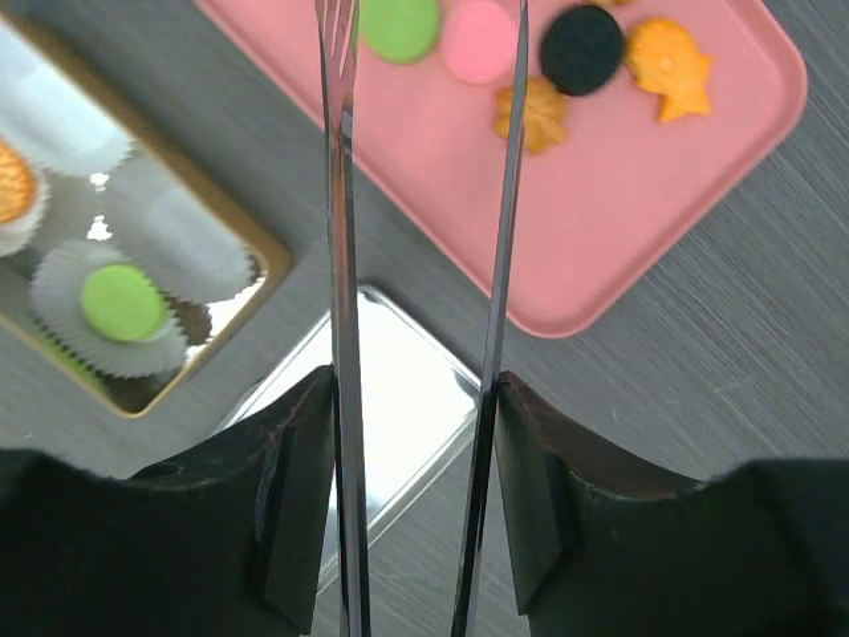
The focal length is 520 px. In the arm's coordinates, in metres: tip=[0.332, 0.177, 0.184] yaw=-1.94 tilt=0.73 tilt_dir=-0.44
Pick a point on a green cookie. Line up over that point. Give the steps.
Green cookie: pixel (398, 24)
Spot straight below the gripper: (404, 308)
Gap right in the picture ≈ -0.005 m
Gap up in the picture ≈ 0.156 m
Picture right, in the arm's axes = (cos(yaw), sin(yaw)) = (cos(-1.94), sin(-1.94)) = (-0.361, -0.933)
Picture up, in the arm's axes = (-sin(yaw), cos(yaw)) = (0.933, -0.361)
Move = gap right · picture right + gap up · picture up = -0.005 · (-0.361, -0.933) + 0.156 · (0.933, -0.361) = (0.147, -0.052) m
New position = tip + move = (0.332, 0.177) + (0.147, -0.052) = (0.479, 0.125) m
Distance to move = √(0.147² + (-0.052)²) = 0.156 m
Already lined up (within 0.02 m)? 0.156 ≥ 0.02, so no
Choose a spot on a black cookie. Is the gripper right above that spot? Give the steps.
Black cookie: pixel (580, 47)
Spot straight below the gripper: (404, 308)
Gap right in the picture ≈ 0.094 m
Gap up in the picture ≈ 0.146 m
Picture right, in the arm's axes = (cos(yaw), sin(yaw)) = (cos(-1.94), sin(-1.94)) = (-0.361, -0.933)
Picture up, in the arm's axes = (-sin(yaw), cos(yaw)) = (0.933, -0.361)
Move = gap right · picture right + gap up · picture up = 0.094 · (-0.361, -0.933) + 0.146 · (0.933, -0.361) = (0.102, -0.140) m
New position = tip + move = (0.332, 0.177) + (0.102, -0.140) = (0.434, 0.037) m
Distance to move = √(0.102² + (-0.140)²) = 0.173 m
Lined up (within 0.02 m)? 0.173 ≥ 0.02, so no
